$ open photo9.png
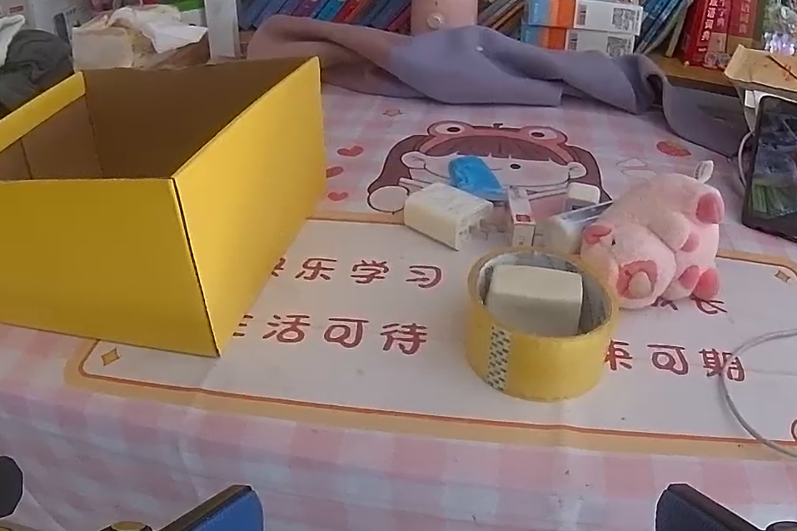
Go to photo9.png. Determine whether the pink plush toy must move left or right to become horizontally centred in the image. Left
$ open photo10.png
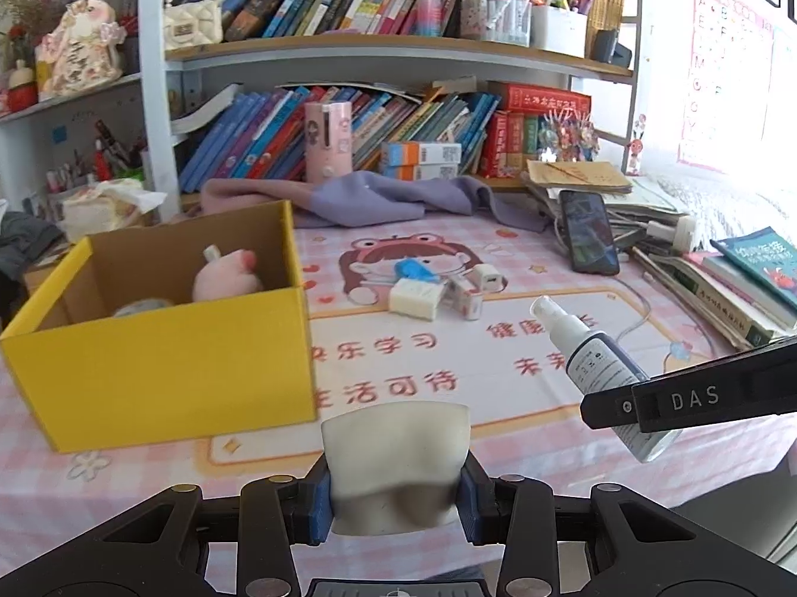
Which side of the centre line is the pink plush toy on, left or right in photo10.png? Left
